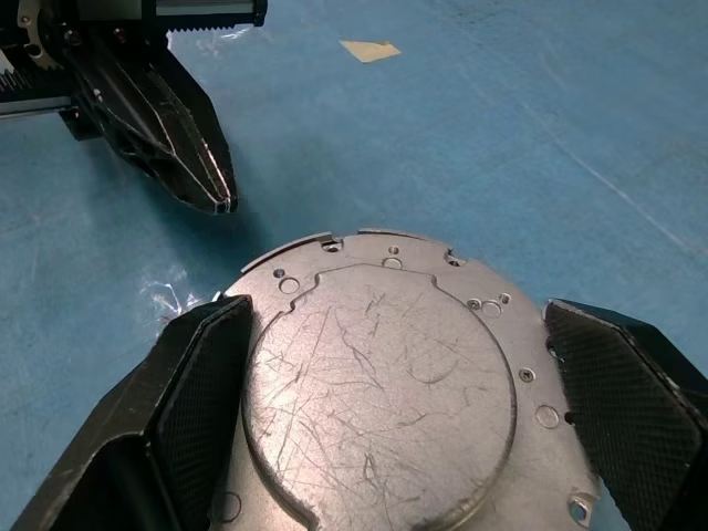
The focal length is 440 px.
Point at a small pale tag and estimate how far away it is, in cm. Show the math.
Location: (367, 52)
Endpoints: (349, 51), (399, 51)
Size in the image = 399 - 349 = 50 px
True size ≈ 3.2 cm
Depth = focal length * true size / size in the image = 440 * 3.2 / 50 = 28.2 cm
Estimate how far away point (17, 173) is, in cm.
19.5
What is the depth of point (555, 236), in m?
0.182
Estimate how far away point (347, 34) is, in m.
0.283
